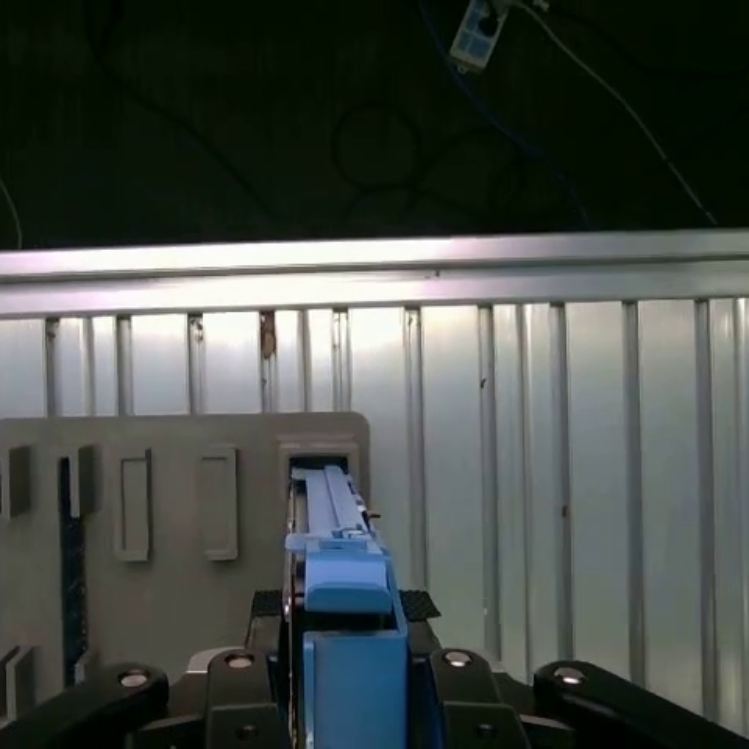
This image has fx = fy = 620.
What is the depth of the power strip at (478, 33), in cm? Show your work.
True size ≈ 7.2 cm
Edge pixels: (461, 26), (497, 41)
Size in the image = sqrt((497 - 461)^2 + (41 - 26)^2) = 39 px
Depth = focal length * true size / size in the image = 620 * 7.2 / 39 = 114.5 cm
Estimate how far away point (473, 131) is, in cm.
115.8
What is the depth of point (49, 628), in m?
0.335
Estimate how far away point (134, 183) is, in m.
1.171
